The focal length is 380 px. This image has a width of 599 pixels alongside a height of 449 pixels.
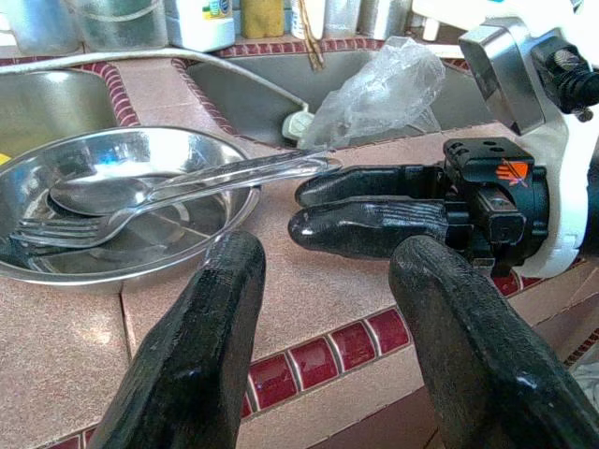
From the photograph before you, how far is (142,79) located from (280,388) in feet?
1.231

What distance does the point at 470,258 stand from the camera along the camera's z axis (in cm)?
14.9

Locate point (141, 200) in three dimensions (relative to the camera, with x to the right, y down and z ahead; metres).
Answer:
(-0.093, -0.013, 0.219)

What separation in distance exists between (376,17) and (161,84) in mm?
401

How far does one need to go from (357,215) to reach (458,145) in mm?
63

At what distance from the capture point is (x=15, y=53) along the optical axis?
45.1 centimetres

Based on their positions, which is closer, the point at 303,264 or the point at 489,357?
the point at 489,357

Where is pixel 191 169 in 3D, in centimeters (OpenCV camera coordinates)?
(-6.9, -3.3, 23.6)

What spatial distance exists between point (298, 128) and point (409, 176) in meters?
0.433

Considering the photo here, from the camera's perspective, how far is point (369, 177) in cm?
19.5

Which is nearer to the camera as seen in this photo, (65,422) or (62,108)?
(65,422)

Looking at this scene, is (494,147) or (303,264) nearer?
(494,147)

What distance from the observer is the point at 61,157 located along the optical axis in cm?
22.4

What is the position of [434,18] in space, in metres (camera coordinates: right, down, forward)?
(0.209, -0.320, 0.585)

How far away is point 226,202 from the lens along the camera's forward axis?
0.213 m

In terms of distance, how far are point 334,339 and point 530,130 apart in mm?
119

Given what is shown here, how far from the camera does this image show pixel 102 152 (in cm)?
23.5

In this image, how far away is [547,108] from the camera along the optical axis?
0.479ft

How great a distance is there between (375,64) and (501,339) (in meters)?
0.595

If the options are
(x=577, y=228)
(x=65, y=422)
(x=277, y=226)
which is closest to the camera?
(x=65, y=422)

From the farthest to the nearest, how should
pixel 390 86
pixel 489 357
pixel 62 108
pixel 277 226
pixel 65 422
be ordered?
pixel 390 86 > pixel 62 108 > pixel 277 226 > pixel 65 422 > pixel 489 357

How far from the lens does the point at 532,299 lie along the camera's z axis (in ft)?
0.693

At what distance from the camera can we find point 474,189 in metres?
0.155
